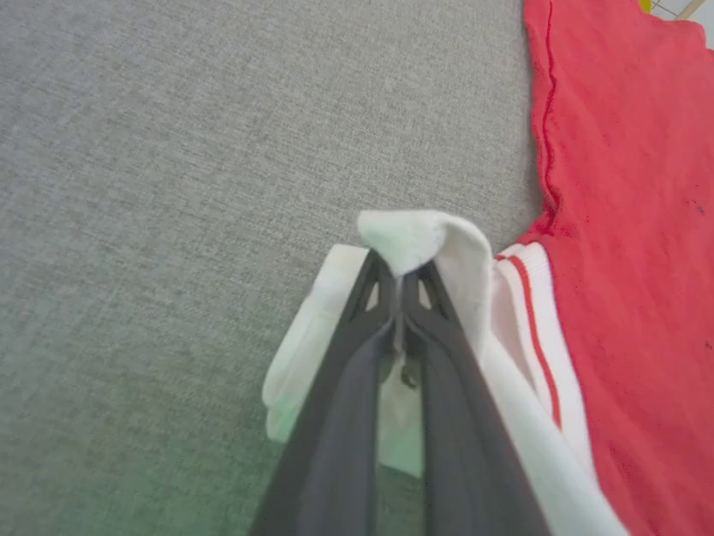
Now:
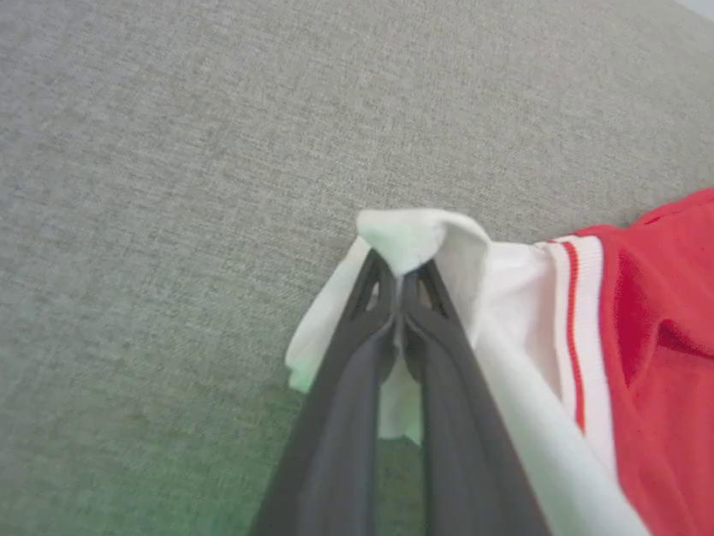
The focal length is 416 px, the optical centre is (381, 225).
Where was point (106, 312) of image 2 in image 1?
[162, 264]
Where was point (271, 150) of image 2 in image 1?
[307, 139]
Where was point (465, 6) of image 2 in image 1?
[480, 28]
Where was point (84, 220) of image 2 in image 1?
[145, 185]
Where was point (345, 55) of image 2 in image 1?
[372, 63]
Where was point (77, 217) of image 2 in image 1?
[139, 182]
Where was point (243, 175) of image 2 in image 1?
[282, 158]
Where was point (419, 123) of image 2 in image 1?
[436, 126]
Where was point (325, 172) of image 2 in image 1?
[353, 161]
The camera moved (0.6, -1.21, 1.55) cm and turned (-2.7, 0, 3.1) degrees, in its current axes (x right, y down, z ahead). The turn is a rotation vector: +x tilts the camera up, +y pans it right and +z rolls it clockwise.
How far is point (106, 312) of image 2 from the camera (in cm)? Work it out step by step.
In image 1: (162, 264)
Lens distortion: small
With the camera's turn undone = (162, 264) rotated by (2.7, 0, -3.1) degrees = (165, 256)
Parallax in x = 165 - 106 = 59 px
Pixels from centre = 165 - 381 = -216 px
Depth = (focal length * move right - pixels from centre * move ahead) / parallax = (416 * 0.6 - (-216) * 1.55) / 59 = (249.6 - (-334.8)) / 59 = 584.4 / 59 = 9.9 cm
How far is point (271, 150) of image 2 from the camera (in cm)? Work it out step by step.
In image 1: (307, 139)
Lens distortion: small
With the camera's turn undone = (307, 139) rotated by (2.7, 0, -3.1) degrees = (301, 123)
Parallax in x = 301 - 271 = 30 px
Pixels from centre = 301 - 381 = -80 px
Depth = (focal length * move right - pixels from centre * move ahead) / parallax = (416 * 0.6 - (-80) * 1.55) / 30 = (249.6 - (-124)) / 30 = 373.6 / 30 = 12.5 cm
